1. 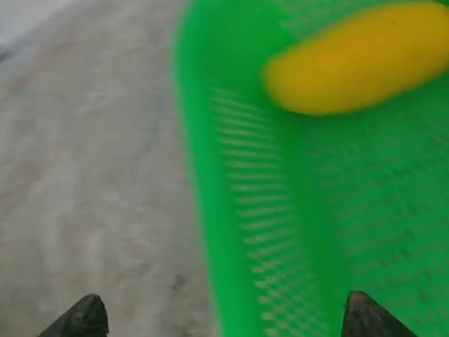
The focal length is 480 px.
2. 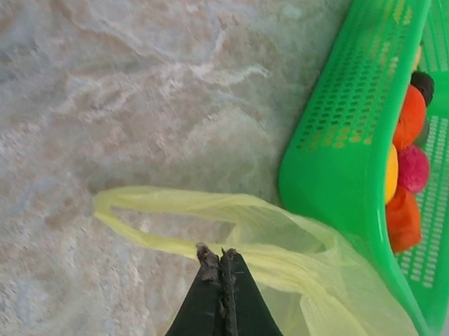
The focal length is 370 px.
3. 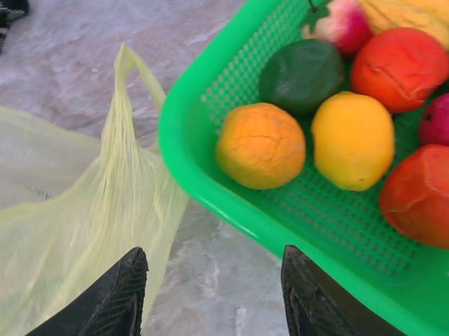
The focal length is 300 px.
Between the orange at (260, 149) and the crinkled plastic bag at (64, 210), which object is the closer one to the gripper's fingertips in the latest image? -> the orange
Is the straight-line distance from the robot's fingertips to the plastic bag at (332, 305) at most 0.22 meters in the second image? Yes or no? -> yes
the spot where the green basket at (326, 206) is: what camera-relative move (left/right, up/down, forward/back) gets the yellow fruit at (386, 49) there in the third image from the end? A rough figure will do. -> left: 0.03 meters, down: 0.10 meters, forward: 0.03 meters
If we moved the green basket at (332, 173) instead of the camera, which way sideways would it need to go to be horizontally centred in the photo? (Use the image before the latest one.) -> left
